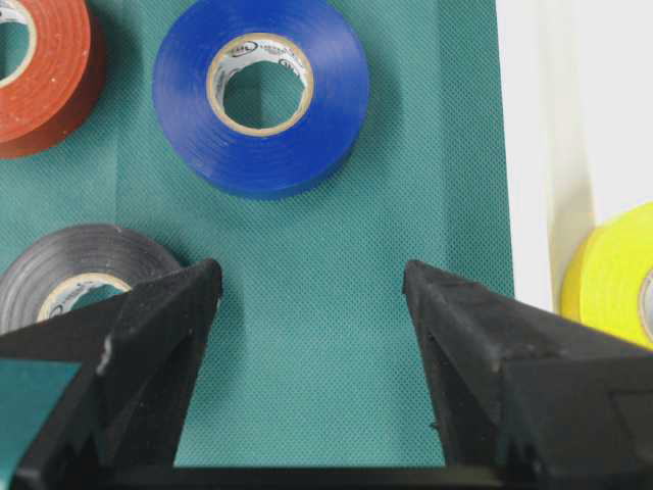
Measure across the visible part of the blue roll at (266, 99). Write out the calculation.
Actual size: about 7.3 cm
Endpoints: (154, 99), (367, 99)
Apparent size = 367 - 154 = 213 px
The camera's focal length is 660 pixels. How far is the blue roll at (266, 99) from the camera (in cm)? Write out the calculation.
Distance = focal length * actual size / apparent size = 660 * 7.3 / 213 = 22.6 cm
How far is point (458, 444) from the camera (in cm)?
11.9
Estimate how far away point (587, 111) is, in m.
0.242
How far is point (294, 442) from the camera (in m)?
0.231
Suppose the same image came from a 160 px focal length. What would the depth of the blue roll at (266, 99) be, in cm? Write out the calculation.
Distance = focal length * actual size / apparent size = 160 * 7.3 / 213 = 5.5 cm
